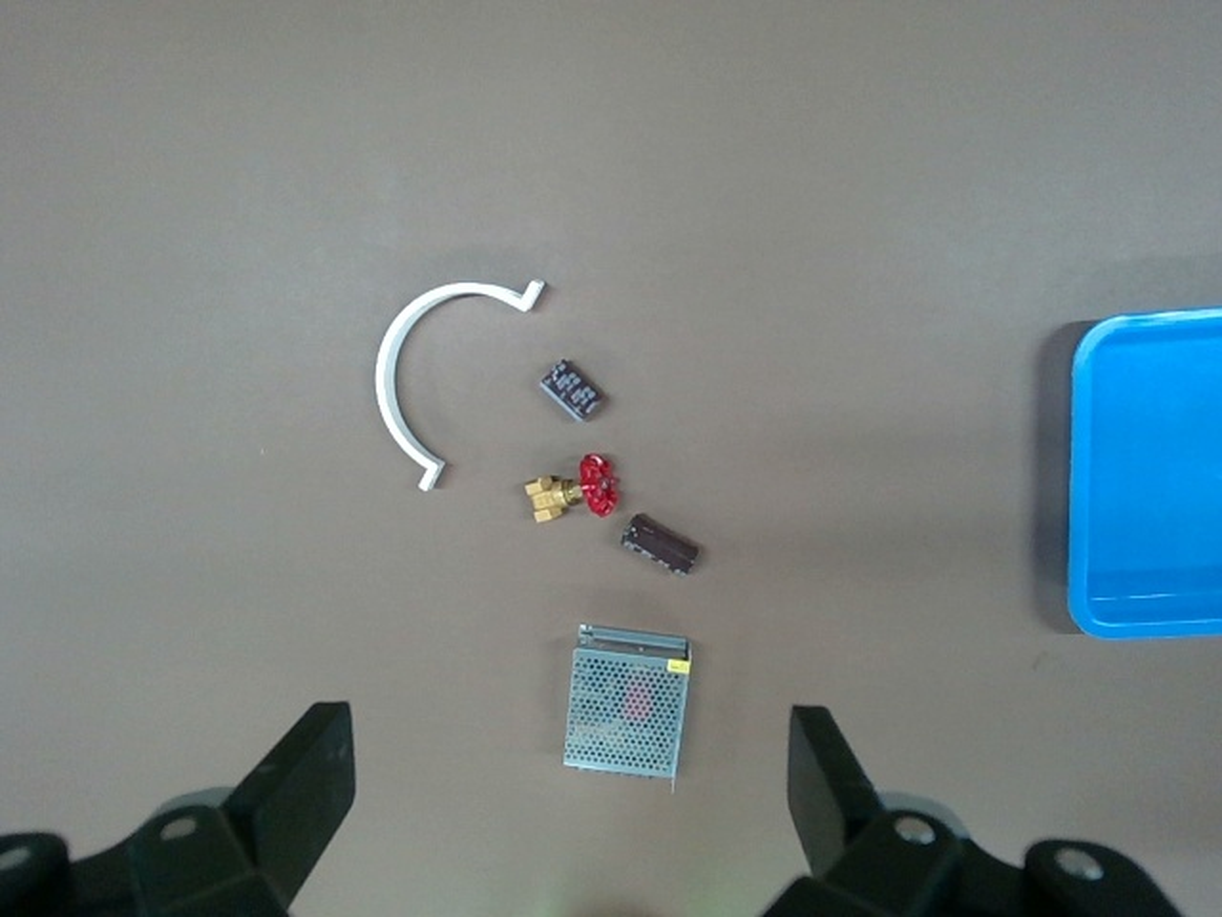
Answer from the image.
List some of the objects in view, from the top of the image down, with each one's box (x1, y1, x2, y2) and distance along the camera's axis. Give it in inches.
white curved plastic part: [374, 279, 544, 491]; 24.0 in
blue plastic bin: [1067, 308, 1222, 638]; 24.0 in
metal power supply: [563, 625, 691, 787]; 24.8 in

